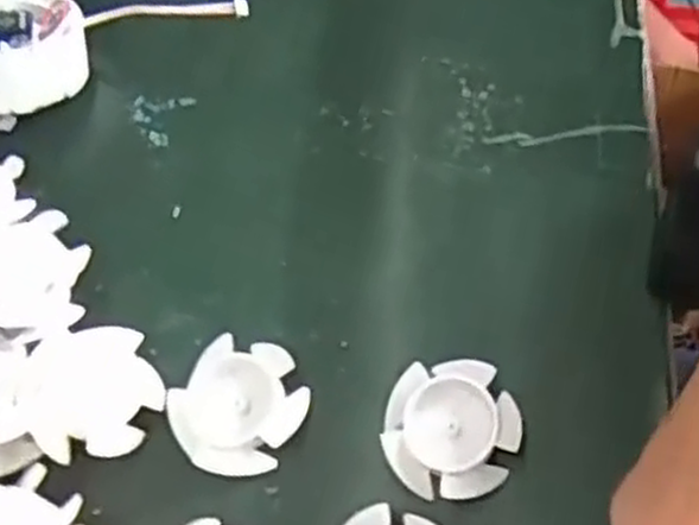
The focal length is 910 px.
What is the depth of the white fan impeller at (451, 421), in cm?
27.5
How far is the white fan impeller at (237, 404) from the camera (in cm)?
28.5
